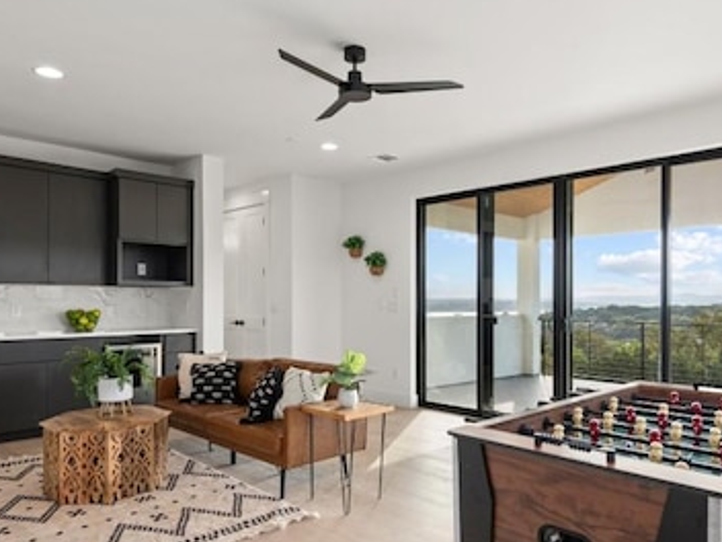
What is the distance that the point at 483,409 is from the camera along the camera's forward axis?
5.89m

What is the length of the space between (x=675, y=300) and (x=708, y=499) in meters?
3.83

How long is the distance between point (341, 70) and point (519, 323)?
10.0 ft

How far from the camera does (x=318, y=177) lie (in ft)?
23.6

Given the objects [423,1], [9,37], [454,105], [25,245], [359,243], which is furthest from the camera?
[359,243]

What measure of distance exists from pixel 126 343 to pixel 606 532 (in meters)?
5.21

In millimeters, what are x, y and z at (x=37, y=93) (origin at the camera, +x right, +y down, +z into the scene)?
(-2297, -1255, 4437)

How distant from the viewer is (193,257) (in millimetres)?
6351

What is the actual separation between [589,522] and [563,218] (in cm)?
429

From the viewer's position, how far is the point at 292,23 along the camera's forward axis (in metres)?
3.22

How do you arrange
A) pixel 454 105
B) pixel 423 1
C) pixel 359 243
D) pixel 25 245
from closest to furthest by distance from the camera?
pixel 423 1 → pixel 454 105 → pixel 25 245 → pixel 359 243

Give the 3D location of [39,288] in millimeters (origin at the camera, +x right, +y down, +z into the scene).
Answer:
(-3016, 188, 5728)

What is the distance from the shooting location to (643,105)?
4344mm

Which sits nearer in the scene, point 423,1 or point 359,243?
point 423,1

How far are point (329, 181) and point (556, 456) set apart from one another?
625 cm

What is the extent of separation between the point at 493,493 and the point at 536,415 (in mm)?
435

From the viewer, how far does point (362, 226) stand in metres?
7.14

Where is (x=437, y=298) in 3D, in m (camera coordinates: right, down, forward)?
(0.88, 0.32, 6.40)

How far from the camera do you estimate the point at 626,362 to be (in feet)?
15.7

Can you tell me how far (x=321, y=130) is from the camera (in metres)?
5.24

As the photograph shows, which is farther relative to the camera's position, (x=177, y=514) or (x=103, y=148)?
(x=103, y=148)

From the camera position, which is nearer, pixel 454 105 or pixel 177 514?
pixel 177 514

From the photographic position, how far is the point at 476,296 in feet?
19.7
